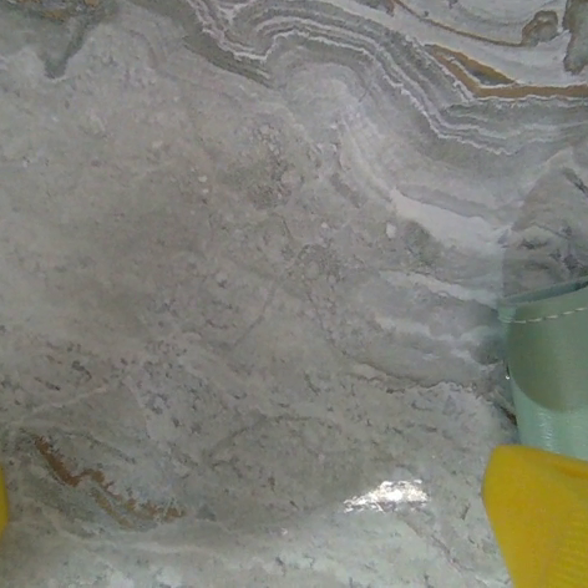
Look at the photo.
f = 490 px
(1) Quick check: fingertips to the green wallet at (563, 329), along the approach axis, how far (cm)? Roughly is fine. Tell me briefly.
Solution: Something like 2 cm.
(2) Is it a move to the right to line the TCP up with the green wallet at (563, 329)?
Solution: yes
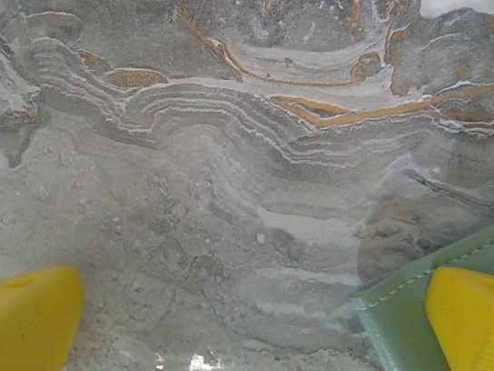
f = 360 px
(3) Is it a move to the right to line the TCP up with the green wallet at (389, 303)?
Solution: yes
